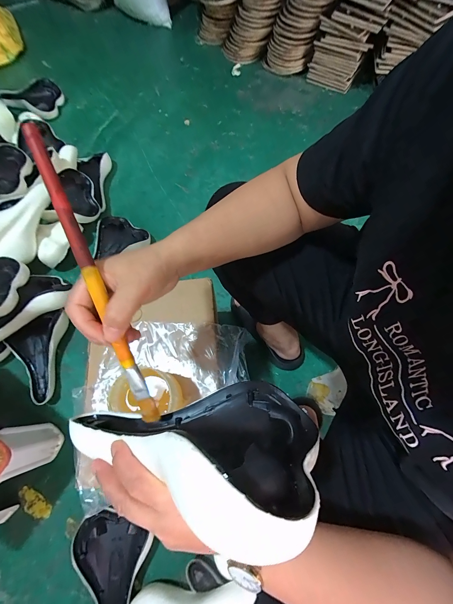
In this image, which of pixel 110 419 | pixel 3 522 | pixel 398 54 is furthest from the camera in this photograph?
pixel 398 54

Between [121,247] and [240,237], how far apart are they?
0.625 meters

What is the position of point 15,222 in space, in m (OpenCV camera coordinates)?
(-0.595, -0.225, 0.727)

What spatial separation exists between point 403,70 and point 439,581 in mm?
384

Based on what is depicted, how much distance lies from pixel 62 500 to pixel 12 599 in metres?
0.185

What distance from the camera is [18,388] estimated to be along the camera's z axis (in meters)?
0.730

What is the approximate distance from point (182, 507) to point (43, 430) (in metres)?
0.645

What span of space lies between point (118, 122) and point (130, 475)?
1.300m

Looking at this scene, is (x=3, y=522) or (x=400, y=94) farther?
(x=3, y=522)

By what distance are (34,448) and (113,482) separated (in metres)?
0.494

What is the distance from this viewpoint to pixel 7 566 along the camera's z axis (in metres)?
0.568

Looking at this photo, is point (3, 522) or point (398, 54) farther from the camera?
point (398, 54)

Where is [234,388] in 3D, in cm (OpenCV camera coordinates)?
(0.9, 9.8, 29.1)

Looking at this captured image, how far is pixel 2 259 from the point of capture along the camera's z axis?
690 millimetres

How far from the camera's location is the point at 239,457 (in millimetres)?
179

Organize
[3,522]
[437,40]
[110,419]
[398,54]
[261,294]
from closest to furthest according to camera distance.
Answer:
[437,40] < [110,419] < [261,294] < [3,522] < [398,54]

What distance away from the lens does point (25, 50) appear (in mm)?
1115

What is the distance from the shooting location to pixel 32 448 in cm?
57.2

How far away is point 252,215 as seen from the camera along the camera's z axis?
0.996 feet

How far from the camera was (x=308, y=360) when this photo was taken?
716 mm

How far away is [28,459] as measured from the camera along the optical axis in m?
0.569

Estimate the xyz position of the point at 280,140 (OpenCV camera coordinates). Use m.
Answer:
(0.219, -0.654, 1.042)

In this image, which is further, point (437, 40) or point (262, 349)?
point (262, 349)
